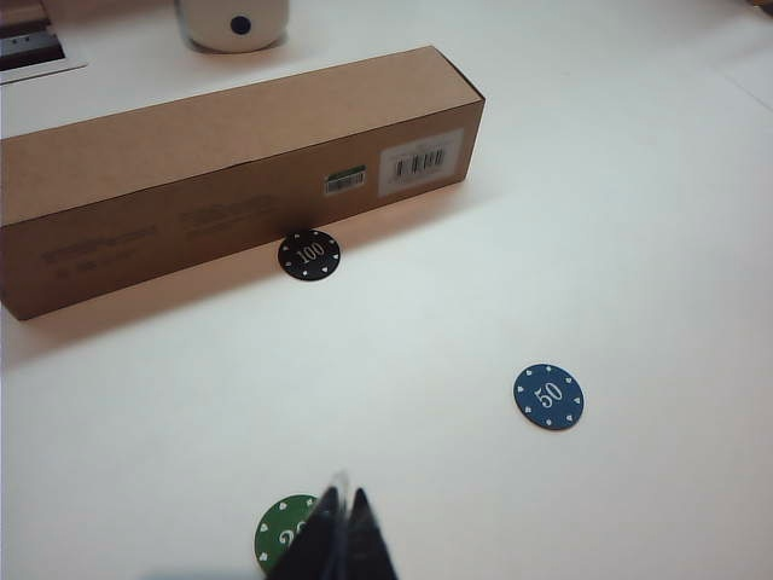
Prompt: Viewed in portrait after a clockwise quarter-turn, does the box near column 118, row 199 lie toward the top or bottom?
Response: top

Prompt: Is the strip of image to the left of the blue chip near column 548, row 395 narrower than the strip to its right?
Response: no

